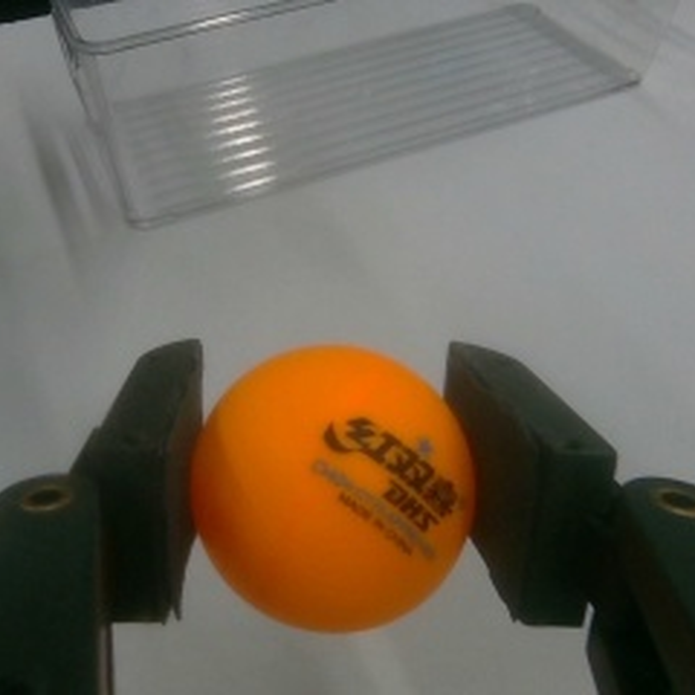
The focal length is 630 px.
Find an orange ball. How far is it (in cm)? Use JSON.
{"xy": [331, 473], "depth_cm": 6.4}
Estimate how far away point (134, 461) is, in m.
0.063
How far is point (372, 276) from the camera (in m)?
0.226
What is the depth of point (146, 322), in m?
0.217
